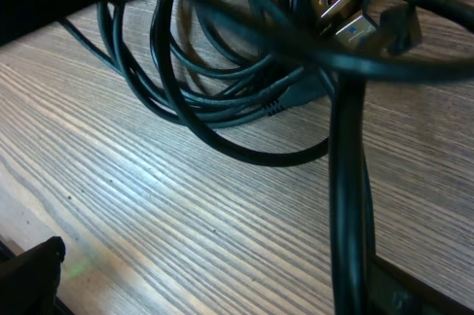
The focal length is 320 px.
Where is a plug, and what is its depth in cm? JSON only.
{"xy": [358, 27], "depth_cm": 12.9}
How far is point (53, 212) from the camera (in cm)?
32.4
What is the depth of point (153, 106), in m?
0.216
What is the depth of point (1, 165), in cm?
36.8
